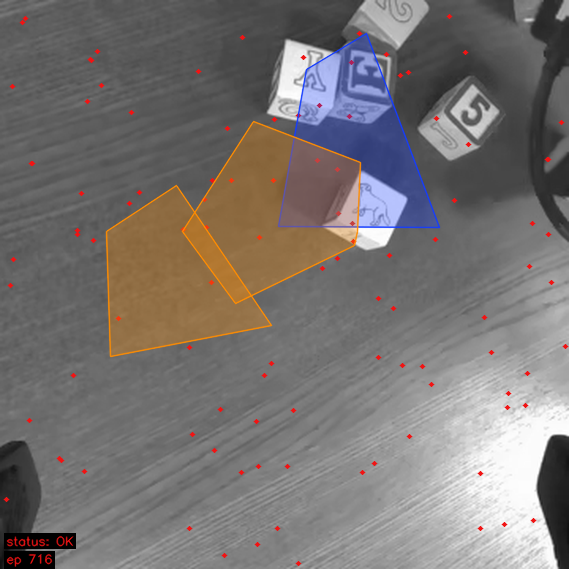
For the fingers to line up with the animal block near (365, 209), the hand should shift 1.5 in right.
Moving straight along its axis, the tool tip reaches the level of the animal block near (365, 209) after 7.4 in.
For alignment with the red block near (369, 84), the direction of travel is right.
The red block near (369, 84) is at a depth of 10.6 in.
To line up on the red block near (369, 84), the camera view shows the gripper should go up.
